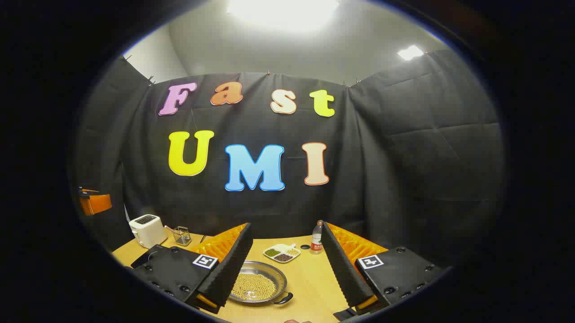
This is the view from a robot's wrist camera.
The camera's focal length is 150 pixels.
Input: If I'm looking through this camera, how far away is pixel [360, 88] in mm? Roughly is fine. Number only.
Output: 980
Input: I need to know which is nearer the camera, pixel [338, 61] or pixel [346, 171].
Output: pixel [346, 171]
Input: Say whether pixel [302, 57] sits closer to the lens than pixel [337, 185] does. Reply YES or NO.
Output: NO
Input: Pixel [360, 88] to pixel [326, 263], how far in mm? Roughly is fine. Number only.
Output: 1426
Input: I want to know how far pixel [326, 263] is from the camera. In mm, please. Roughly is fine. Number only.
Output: 486
